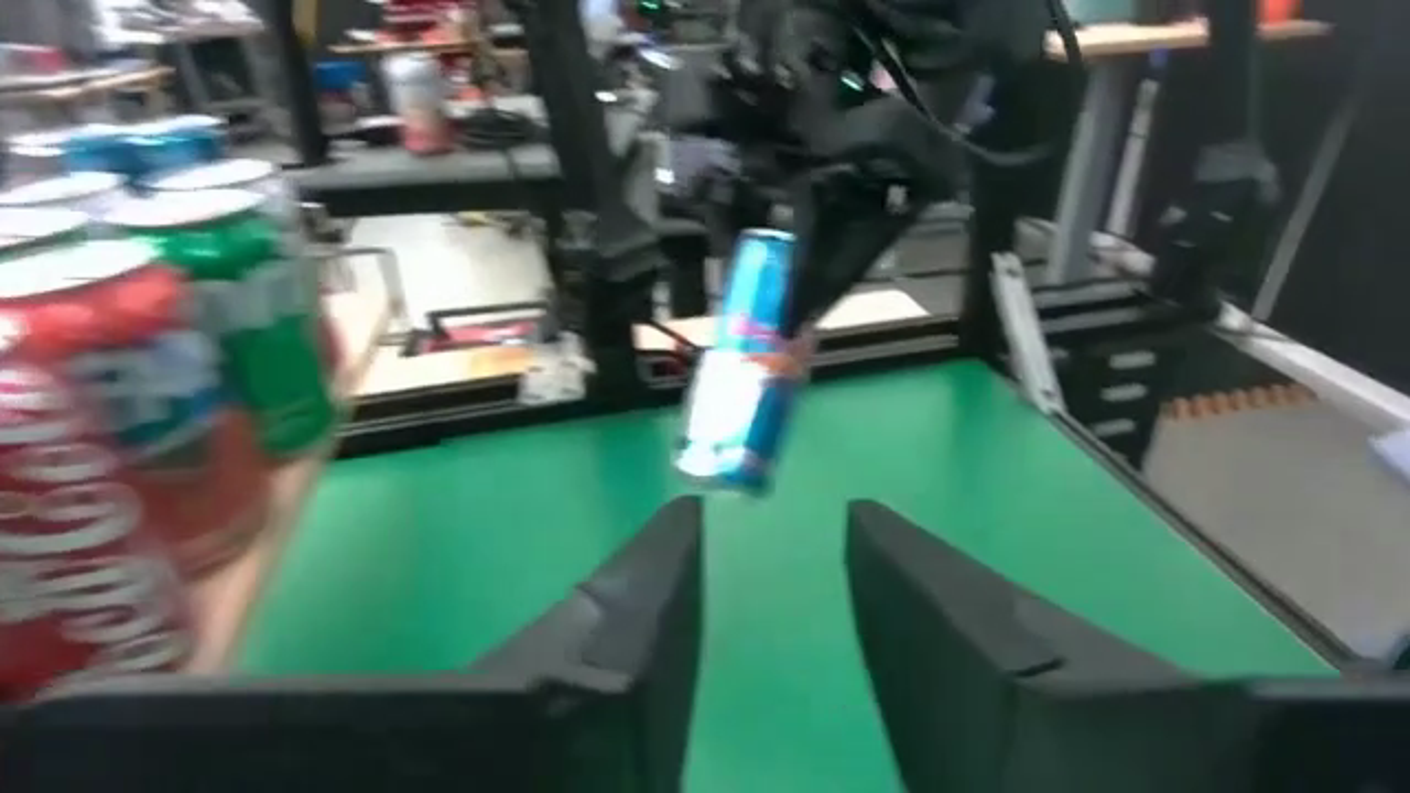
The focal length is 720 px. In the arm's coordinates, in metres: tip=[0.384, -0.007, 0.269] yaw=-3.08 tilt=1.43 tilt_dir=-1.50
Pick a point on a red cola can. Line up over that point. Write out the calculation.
Red cola can: at (111, 300)
Spot straight below the gripper: below the image
Error right in the image ≈ -0.211 m
Error up in the image ≈ 0.136 m
Image right, in the arm's axes = (cos(yaw), sin(yaw)) = (cos(-3.08), sin(-3.08)) = (-0.998, -0.062)
Image up, in the arm's axes = (-sin(yaw), cos(yaw)) = (0.062, -0.998)
Move = error right × image right + error up × image up = -0.211 × (-0.998, -0.062) + 0.136 × (0.062, -0.998) = (0.219, -0.123) m
New position = tip + move = (0.384, -0.007) + (0.219, -0.123) = (0.603, -0.130) m
Distance to move = √(0.219² + (-0.123)²) = 0.251 m
Lined up before the move (within 0.02 m)? 0.251 ≥ 0.02, so no
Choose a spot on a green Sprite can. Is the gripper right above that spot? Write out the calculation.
Green Sprite can: at (208, 227)
Spot straight below the gripper: below the image
Error right in the image ≈ -0.219 m
Error up in the image ≈ 0.205 m
Image right, in the arm's axes = (cos(yaw), sin(yaw)) = (cos(-3.08), sin(-3.08)) = (-0.998, -0.062)
Image up, in the arm's axes = (-sin(yaw), cos(yaw)) = (0.062, -0.998)
Move = error right × image right + error up × image up = -0.219 × (-0.998, -0.062) + 0.205 × (0.062, -0.998) = (0.231, -0.191) m
New position = tip + move = (0.384, -0.007) + (0.231, -0.191) = (0.615, -0.198) m
Distance to move = √(0.231² + (-0.191)²) = 0.300 m
Lined up (within 0.02 m)? 0.300 ≥ 0.02, so no
